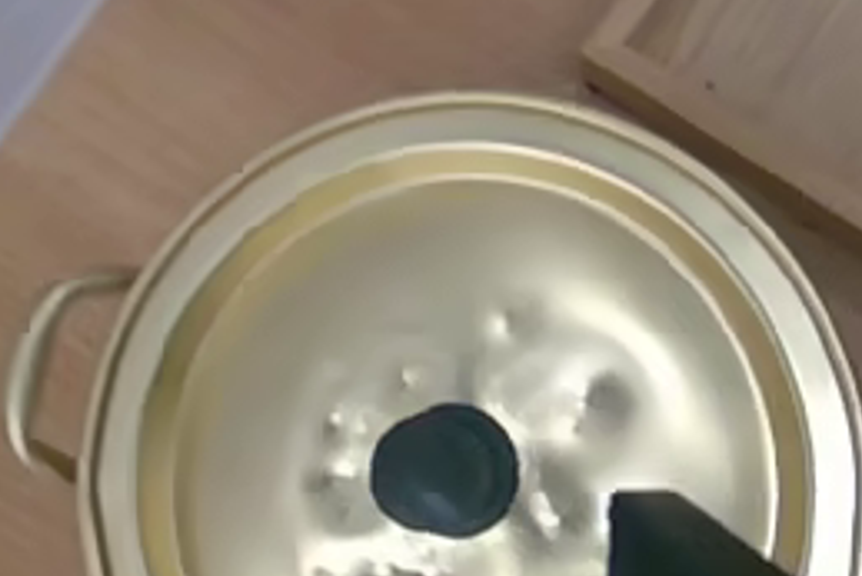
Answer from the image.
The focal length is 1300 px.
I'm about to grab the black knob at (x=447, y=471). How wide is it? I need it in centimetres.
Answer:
2.9 cm.
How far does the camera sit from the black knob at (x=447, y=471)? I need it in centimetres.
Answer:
25.2 cm.
